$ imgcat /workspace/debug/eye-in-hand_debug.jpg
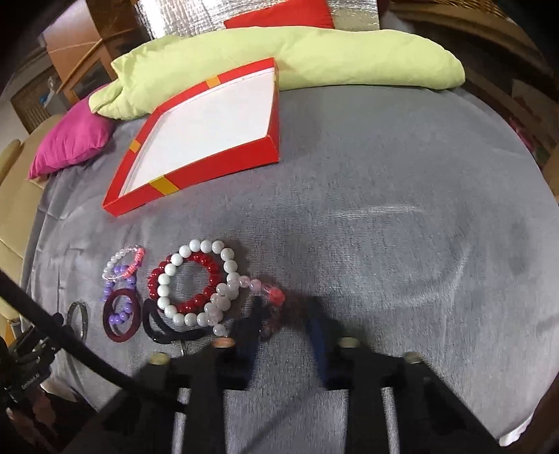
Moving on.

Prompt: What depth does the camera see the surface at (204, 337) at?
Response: 5.1 inches.

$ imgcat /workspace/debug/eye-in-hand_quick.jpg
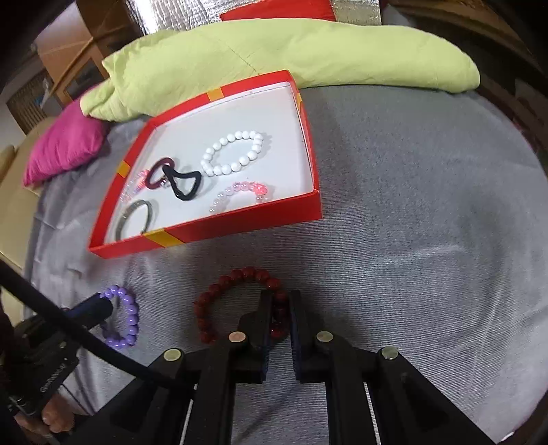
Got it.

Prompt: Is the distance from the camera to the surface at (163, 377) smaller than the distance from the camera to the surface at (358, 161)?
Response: Yes.

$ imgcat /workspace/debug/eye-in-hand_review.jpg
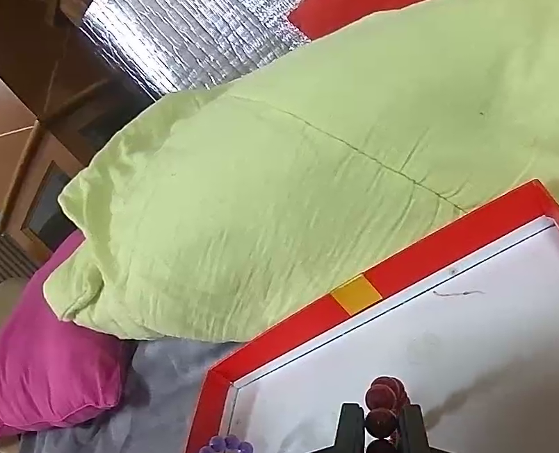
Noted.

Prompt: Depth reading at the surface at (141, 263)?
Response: 13.2 inches.

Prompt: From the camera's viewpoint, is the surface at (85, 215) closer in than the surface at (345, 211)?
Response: No.

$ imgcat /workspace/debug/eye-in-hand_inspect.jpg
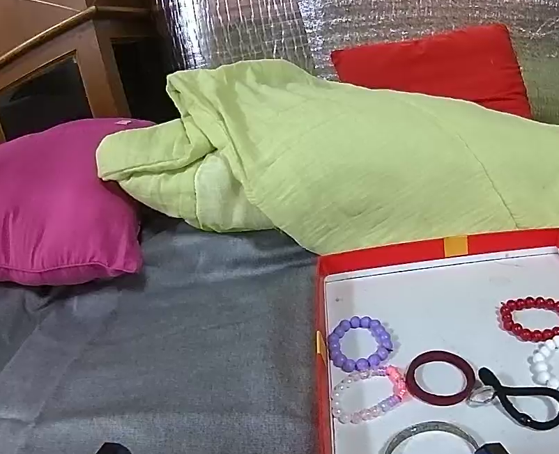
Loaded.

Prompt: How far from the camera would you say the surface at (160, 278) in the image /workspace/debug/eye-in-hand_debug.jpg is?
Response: 5.6 inches.

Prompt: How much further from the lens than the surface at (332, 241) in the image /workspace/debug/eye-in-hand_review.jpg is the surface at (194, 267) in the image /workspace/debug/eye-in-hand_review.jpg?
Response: 1.9 inches.

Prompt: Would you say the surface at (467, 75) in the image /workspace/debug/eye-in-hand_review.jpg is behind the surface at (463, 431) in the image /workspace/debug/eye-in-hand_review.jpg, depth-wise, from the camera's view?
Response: Yes.

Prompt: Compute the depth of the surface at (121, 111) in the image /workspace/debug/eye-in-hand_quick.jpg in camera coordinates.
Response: 11.9 inches.

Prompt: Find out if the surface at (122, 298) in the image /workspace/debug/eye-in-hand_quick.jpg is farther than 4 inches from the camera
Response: Yes.

